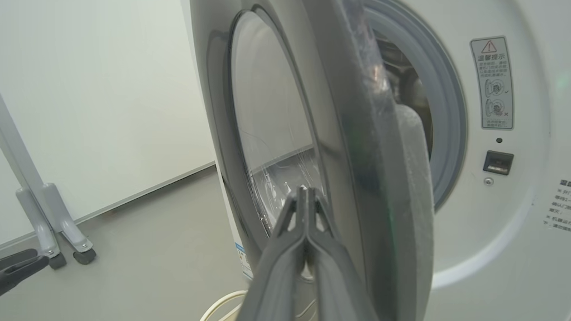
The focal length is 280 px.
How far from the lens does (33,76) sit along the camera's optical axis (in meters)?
0.929

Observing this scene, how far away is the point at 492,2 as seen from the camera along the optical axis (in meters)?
0.195

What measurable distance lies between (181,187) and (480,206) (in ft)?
3.884

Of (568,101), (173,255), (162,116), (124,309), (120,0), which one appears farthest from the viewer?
(162,116)

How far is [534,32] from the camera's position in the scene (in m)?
0.183

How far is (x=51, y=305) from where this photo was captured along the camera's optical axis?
0.697 m

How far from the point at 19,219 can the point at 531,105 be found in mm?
1535

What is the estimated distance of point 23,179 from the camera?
3.397 ft

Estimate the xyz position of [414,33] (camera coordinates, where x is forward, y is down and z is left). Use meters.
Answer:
(0.237, -0.110, -0.112)

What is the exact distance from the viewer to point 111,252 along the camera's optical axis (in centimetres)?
87.7

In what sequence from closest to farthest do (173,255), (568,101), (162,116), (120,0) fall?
(568,101) → (173,255) → (120,0) → (162,116)

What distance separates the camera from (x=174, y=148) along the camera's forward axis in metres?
1.214

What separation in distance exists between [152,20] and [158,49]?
104mm

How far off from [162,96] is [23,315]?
2.670 ft

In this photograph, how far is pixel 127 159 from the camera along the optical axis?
114.9 centimetres

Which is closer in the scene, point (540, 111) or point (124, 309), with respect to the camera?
point (540, 111)

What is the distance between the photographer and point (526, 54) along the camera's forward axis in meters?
0.193

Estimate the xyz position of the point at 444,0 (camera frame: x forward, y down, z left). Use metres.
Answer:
(0.216, -0.127, -0.127)

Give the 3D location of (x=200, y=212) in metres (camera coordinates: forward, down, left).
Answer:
(1.024, 0.195, 0.310)

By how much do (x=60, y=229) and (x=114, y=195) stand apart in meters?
0.232

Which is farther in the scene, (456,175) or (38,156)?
(38,156)

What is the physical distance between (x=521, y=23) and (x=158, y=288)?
837mm

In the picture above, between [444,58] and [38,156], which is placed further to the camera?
[38,156]
